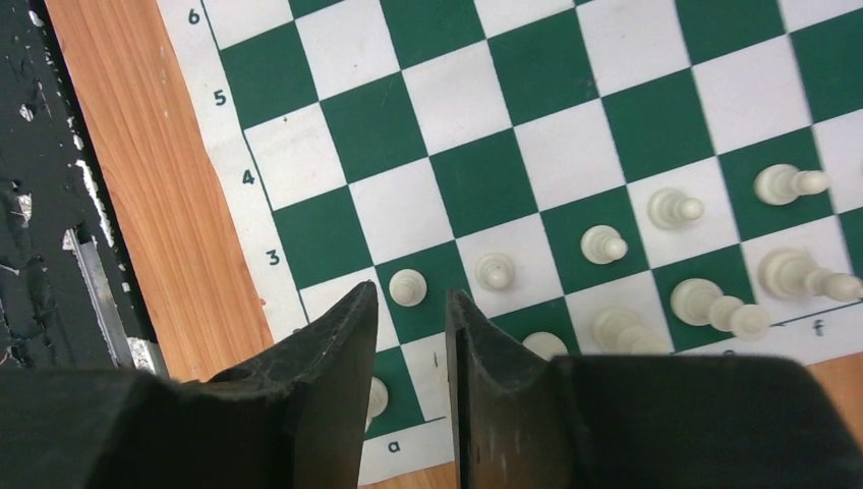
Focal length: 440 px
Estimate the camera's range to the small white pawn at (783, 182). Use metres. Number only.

0.169

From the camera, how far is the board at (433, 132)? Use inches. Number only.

7.3

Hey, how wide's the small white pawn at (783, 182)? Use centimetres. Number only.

1.4

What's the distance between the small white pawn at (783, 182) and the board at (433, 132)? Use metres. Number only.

0.139

